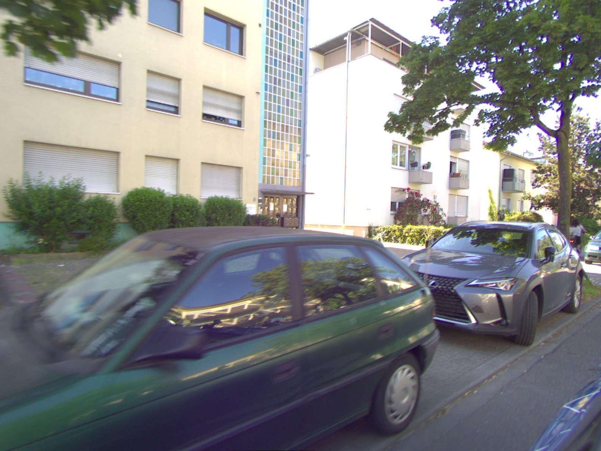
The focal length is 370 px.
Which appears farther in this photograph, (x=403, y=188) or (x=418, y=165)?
(x=418, y=165)

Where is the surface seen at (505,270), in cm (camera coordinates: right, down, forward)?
(247, 52, 470)

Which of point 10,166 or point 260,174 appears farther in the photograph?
point 260,174

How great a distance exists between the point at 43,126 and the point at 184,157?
14.3ft

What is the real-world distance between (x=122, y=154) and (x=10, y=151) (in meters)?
2.94

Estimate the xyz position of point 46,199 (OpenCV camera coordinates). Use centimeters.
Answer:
(-665, -66, 935)

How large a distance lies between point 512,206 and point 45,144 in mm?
40050

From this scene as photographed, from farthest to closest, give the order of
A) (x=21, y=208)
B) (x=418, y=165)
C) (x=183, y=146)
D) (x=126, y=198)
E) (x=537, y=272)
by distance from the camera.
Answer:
1. (x=418, y=165)
2. (x=183, y=146)
3. (x=126, y=198)
4. (x=21, y=208)
5. (x=537, y=272)

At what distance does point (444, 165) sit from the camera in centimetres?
2804

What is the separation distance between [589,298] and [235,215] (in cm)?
988

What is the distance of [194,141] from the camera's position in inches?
522

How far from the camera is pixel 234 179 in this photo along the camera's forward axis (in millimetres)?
14825

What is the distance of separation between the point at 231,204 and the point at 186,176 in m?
1.91

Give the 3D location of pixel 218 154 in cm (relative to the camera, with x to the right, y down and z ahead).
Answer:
(-314, -259, 1399)

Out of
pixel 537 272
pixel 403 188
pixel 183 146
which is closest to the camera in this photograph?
pixel 537 272

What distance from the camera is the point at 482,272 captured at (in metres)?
4.70

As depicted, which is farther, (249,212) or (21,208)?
(249,212)

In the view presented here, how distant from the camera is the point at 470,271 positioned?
4.73 m

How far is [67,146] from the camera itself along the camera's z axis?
10598 mm

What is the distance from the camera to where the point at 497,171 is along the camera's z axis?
36.1 meters

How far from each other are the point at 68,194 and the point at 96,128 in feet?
8.11

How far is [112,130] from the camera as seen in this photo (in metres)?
11.3

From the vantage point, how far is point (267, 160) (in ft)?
51.8
